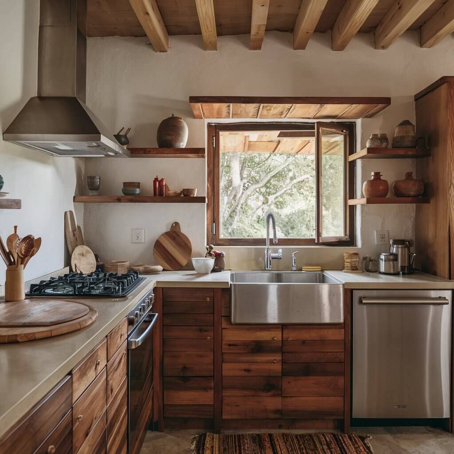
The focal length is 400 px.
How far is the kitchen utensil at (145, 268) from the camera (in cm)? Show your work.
Endpoints: (131, 269), (163, 269)
Actual size ≈ 21.6 cm
Apparent size = 163 - 131 = 32 px
Distance = focal length * actual size / apparent size = 400 * 21.6 / 32 = 270.0 cm
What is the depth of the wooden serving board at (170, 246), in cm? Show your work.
Endpoints: (174, 222), (174, 270)
Actual size ≈ 36.7 cm
Apparent size = 270 - 222 = 48 px
Distance = focal length * actual size / apparent size = 400 * 36.7 / 48 = 305.8 cm
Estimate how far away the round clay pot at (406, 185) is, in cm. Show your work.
Endpoints: (392, 185), (424, 185)
Actual size ≈ 22.3 cm
Apparent size = 424 - 392 = 32 px
Distance = focal length * actual size / apparent size = 400 * 22.3 / 32 = 278.8 cm
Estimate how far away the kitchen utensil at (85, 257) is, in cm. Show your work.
Endpoints: (83, 245), (83, 273)
Actual size ≈ 19.6 cm
Apparent size = 273 - 245 = 28 px
Distance = focal length * actual size / apparent size = 400 * 19.6 / 28 = 280.0 cm
